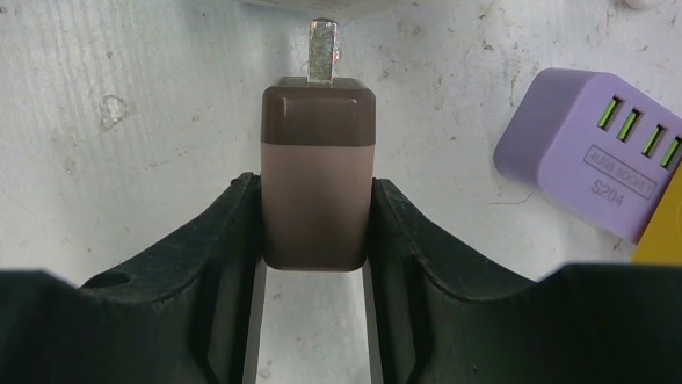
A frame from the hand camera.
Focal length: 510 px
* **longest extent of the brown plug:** 61 mm
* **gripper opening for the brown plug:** 26 mm
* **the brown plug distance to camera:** 113 mm
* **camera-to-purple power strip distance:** 177 mm
